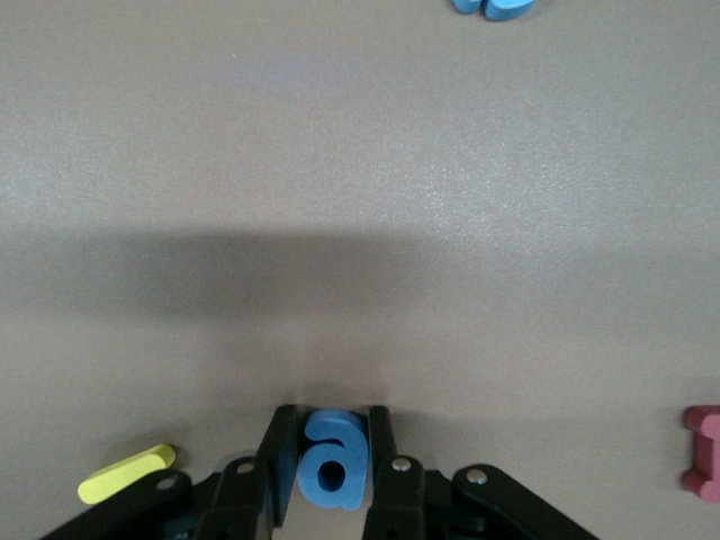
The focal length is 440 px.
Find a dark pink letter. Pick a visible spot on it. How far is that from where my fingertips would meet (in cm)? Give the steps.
Where the fingertips would meet: pixel (333, 430), depth ≈ 16.4 cm
Dark pink letter: pixel (702, 450), depth ≈ 15.1 cm
Ahead = object depth − fingertip depth = 15.1 − 16.4 = -1.3 cm
Right of the fingertips ≈ 13.0 cm
Down from the fingertips ≈ 0.3 cm
Distance = √(ahead² + right² + down²) = √((-1.3)² + 13.0² + 0.3²) = 13.1 cm
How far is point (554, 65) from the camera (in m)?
0.143
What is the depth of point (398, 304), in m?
0.152
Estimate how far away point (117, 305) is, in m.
0.153
